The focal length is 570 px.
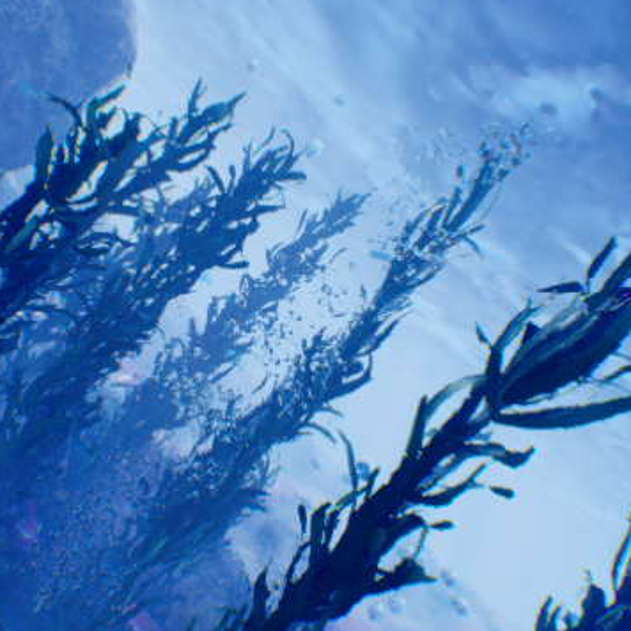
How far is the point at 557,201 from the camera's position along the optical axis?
1498cm

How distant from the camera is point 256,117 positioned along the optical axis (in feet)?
93.5

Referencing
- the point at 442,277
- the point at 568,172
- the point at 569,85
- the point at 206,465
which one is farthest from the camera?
the point at 442,277

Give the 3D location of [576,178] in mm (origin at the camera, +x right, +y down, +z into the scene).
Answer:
(6062, -3253, 13617)

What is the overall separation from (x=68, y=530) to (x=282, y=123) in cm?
2168

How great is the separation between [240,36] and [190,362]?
16834 millimetres

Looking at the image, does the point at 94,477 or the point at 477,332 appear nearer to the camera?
the point at 477,332

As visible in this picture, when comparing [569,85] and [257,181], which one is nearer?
[257,181]

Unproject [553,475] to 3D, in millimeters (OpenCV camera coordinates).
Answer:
(18473, 12459, 46500)

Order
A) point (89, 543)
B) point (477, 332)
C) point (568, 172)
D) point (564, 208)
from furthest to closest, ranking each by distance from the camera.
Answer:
point (564, 208) > point (568, 172) > point (89, 543) > point (477, 332)

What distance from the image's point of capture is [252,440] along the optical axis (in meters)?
6.48

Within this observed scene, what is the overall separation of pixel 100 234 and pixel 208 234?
1247 millimetres

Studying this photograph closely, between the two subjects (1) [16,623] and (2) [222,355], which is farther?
(2) [222,355]

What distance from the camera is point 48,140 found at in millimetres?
4079

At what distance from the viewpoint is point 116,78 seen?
10.7m

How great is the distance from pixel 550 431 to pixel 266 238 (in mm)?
35680

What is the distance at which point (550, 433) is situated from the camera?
118ft

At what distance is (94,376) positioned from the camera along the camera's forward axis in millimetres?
7002

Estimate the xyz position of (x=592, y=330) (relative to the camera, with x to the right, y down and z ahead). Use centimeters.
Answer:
(168, 8, 361)

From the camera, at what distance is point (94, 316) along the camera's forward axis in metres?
6.10

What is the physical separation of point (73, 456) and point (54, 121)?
6.15m

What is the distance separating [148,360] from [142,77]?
27.2 m

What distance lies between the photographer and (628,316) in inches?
130
